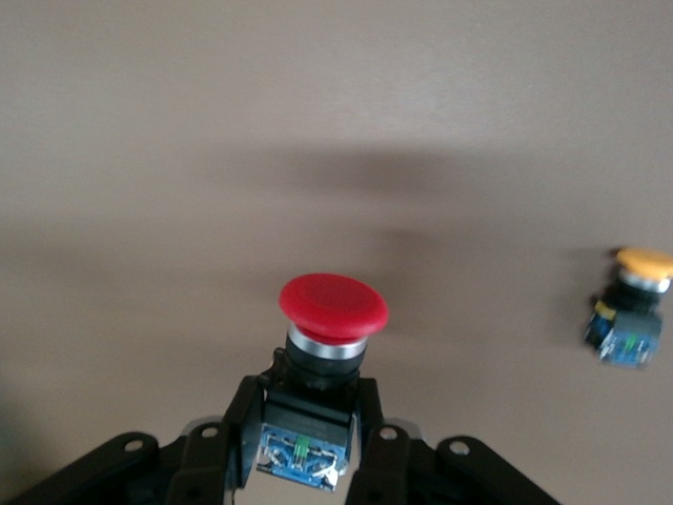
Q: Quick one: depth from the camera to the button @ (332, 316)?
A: 141 mm or so.
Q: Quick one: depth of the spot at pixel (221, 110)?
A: 307 mm or so.
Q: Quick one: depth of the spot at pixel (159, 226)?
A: 341 mm or so.
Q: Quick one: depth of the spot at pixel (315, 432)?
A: 152 mm or so.
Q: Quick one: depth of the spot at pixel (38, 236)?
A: 361 mm or so.
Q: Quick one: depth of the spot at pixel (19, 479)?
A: 453 mm or so.
